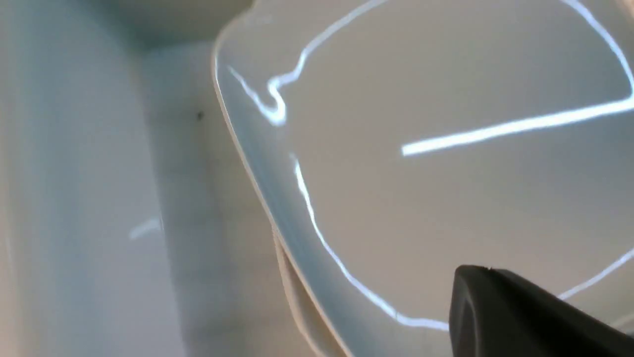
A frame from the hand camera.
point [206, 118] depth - 31.9 cm
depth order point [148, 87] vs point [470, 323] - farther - Point [148, 87]
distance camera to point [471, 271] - 11.1 cm
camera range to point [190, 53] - 32.9 cm
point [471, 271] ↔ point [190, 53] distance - 28.1 cm
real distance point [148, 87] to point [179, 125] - 3.7 cm
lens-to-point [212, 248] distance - 30.7 cm
